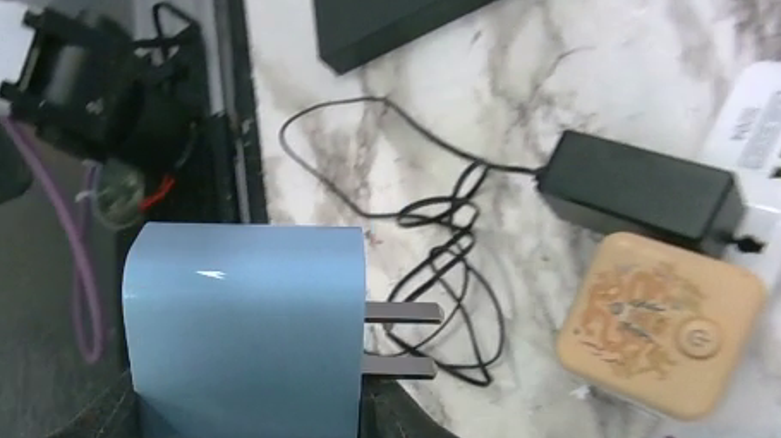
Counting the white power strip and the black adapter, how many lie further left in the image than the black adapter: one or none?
none
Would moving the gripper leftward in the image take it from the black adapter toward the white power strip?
no
